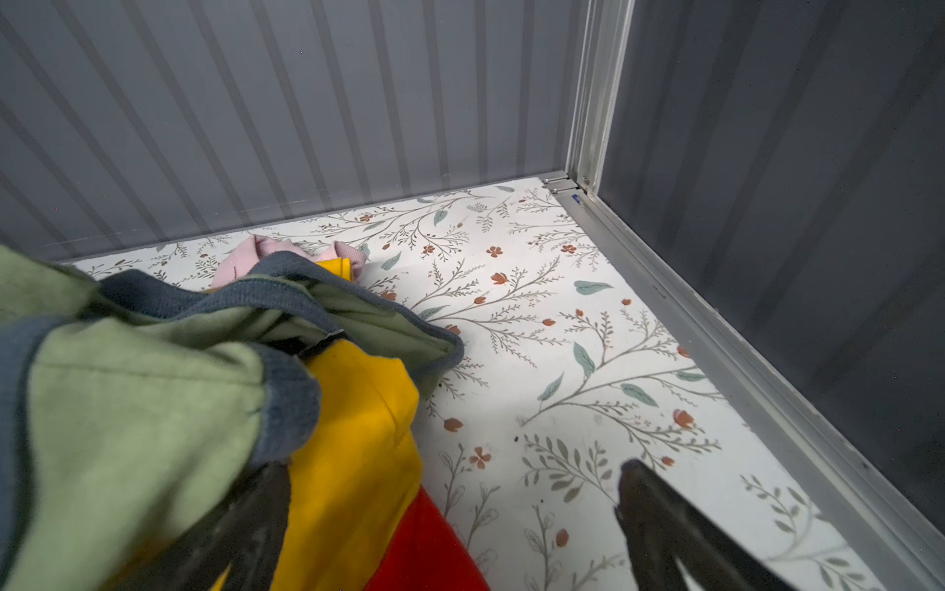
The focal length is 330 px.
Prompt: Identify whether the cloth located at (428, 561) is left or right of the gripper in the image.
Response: left

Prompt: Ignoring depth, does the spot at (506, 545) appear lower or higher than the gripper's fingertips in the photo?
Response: lower

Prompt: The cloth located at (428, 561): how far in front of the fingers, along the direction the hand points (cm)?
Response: 1.4

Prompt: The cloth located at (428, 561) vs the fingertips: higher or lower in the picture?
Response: lower

